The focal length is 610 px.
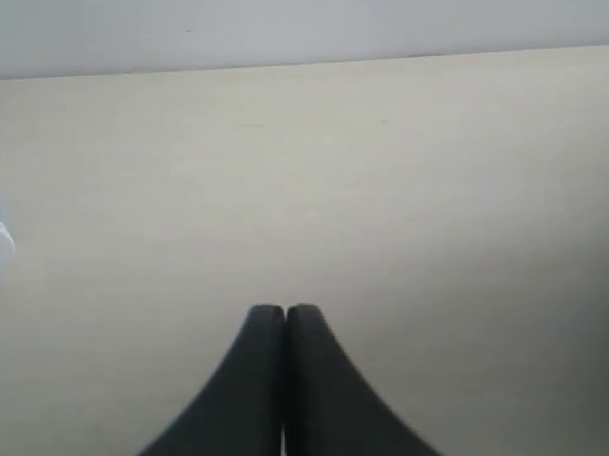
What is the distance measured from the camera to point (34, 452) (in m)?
0.31

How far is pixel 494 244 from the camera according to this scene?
422 mm

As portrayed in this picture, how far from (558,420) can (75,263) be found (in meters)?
0.31

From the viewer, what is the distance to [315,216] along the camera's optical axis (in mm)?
452

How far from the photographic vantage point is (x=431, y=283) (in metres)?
0.39

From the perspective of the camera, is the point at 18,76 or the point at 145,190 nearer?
the point at 145,190

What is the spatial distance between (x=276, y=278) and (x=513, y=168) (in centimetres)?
21.8

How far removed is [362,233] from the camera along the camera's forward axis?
43.4cm

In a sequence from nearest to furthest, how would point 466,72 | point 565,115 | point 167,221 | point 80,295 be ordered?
point 80,295 < point 167,221 < point 565,115 < point 466,72

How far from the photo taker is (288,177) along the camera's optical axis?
0.49 m

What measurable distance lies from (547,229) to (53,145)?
1.366 ft

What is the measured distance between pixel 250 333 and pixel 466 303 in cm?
29.8

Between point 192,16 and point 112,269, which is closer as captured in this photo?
point 112,269

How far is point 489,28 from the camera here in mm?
663

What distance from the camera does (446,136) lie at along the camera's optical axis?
1.750 ft

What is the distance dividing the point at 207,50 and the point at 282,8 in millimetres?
95

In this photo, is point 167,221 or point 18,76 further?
point 18,76

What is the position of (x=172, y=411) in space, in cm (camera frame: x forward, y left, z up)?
(32.8, 6.9, -9.5)

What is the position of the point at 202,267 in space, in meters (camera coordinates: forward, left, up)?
(0.413, 0.068, -0.026)

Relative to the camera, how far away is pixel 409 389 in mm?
335

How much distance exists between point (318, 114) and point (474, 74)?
17.7cm

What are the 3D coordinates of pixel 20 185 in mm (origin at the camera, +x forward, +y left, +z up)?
(497, 232, 35)

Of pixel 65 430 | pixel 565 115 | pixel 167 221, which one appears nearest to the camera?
pixel 65 430
